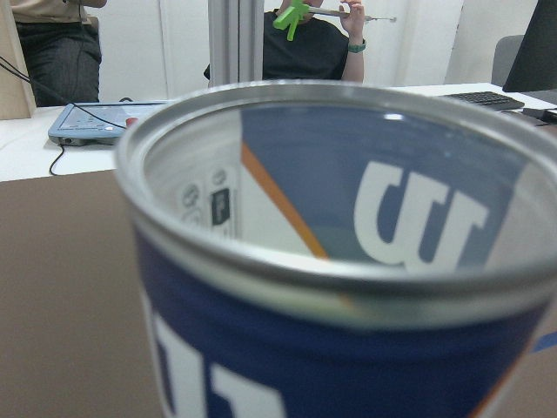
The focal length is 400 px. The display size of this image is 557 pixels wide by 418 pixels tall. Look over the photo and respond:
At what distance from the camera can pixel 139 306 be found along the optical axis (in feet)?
1.087

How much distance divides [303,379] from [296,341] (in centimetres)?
1.5

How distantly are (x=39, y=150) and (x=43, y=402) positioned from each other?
0.716 m

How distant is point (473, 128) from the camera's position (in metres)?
0.212

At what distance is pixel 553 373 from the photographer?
29.4 centimetres

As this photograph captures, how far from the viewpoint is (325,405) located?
0.136 metres

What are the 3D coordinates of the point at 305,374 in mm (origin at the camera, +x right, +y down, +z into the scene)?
(9, 53, 132)

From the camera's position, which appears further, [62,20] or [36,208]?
[62,20]

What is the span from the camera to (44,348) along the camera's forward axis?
0.291 meters

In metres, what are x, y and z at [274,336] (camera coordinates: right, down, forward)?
(-0.001, 0.040, 0.127)

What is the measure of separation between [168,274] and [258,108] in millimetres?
88

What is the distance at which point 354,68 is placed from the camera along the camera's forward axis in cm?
156.1

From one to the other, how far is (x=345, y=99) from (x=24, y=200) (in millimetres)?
411

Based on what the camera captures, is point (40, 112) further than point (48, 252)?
Yes

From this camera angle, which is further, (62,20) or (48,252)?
(62,20)

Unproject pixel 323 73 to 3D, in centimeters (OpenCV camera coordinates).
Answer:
(17.5, -53.5, 157.7)

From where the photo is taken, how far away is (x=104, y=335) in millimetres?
303

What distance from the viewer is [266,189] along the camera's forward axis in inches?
7.76

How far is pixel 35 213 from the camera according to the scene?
1.442ft

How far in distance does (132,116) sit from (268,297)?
929 mm

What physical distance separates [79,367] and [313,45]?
151.9 centimetres

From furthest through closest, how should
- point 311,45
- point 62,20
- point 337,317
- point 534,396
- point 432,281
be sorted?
point 311,45, point 62,20, point 534,396, point 432,281, point 337,317

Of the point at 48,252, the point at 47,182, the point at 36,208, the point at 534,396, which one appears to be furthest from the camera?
the point at 47,182
